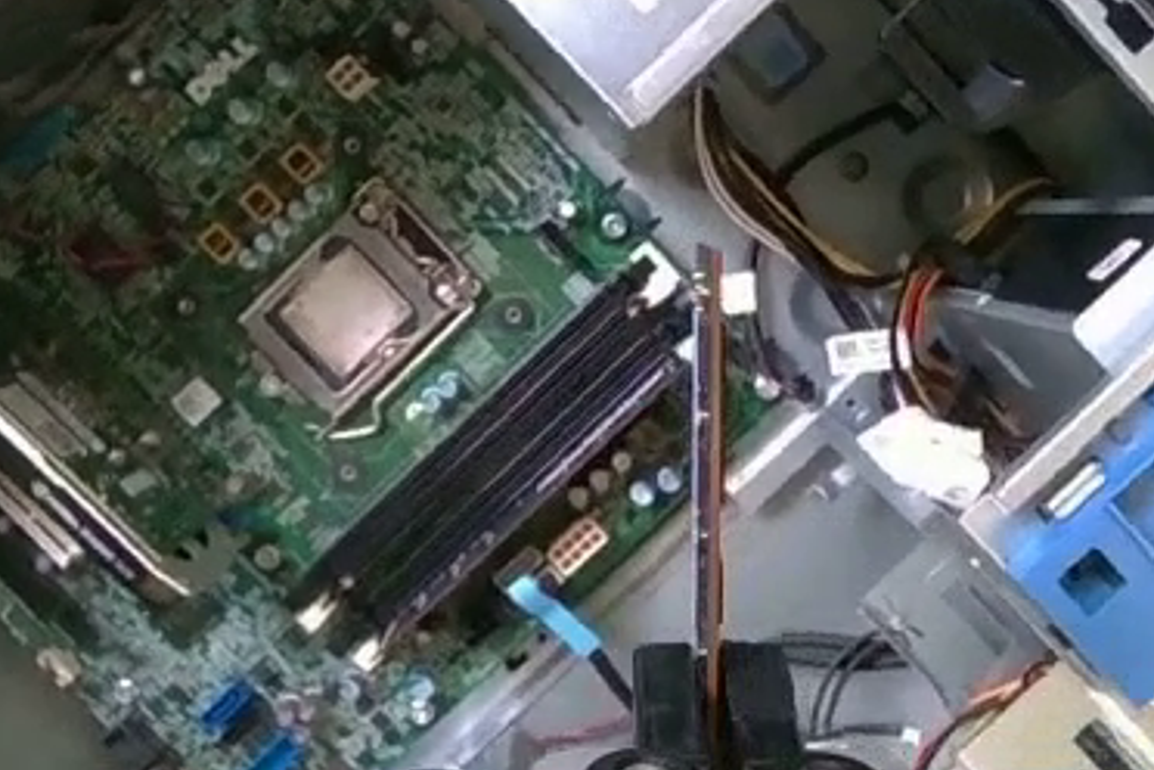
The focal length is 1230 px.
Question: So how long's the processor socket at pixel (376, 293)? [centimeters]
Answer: 6.8

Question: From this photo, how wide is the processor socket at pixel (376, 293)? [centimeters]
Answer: 4.8

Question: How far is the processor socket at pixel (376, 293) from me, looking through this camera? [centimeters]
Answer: 39.3

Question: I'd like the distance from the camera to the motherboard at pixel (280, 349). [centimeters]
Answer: 39.3

